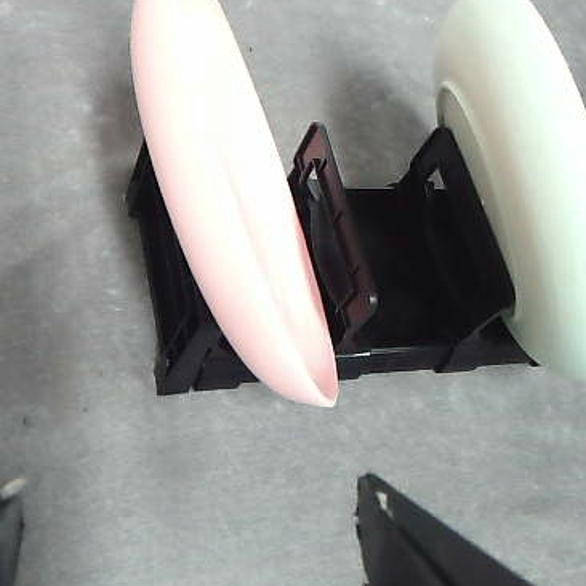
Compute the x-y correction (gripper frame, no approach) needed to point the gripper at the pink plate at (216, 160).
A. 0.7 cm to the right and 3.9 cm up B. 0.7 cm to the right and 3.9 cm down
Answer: A.
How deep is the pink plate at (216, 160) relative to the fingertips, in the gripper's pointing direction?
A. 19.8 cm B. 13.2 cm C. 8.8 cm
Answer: B.
